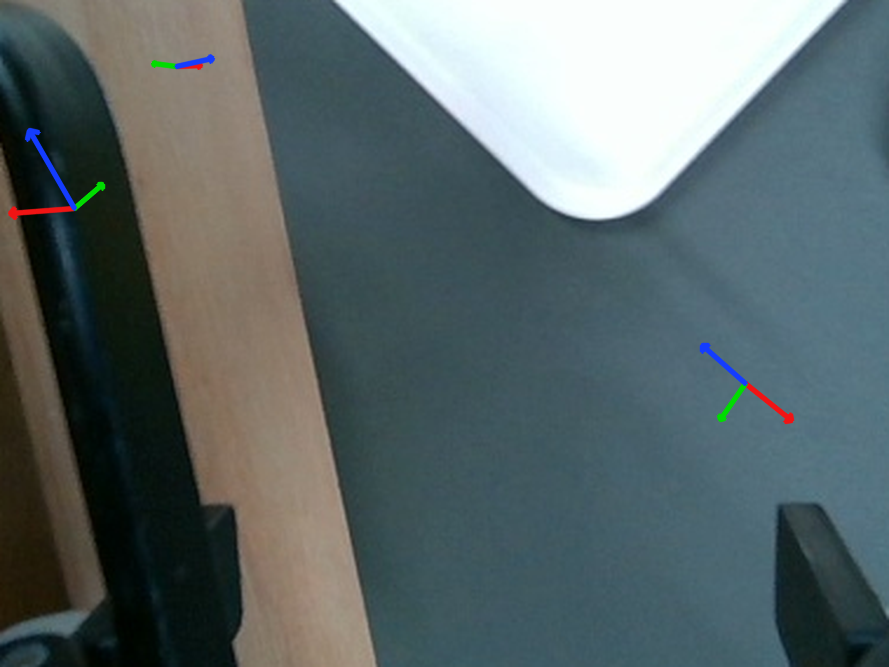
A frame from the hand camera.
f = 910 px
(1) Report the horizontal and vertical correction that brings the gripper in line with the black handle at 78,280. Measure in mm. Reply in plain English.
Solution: In the wrist camera view, aligning the jaws with the black handle at 78,280 takes a move of 43 mm left and 52 mm up.
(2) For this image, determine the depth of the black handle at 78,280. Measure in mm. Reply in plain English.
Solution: Relative to the camera, the black handle at 78,280 sits at a depth of 99 mm.
